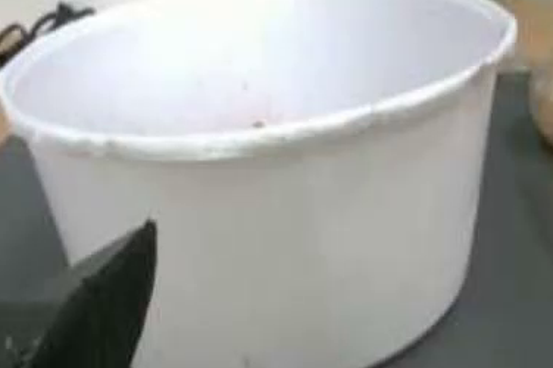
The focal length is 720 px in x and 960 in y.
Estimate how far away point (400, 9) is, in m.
0.399
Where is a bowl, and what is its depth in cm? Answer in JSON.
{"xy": [272, 165], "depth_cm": 23.9}
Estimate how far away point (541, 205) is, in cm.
41.4
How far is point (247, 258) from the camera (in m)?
0.256
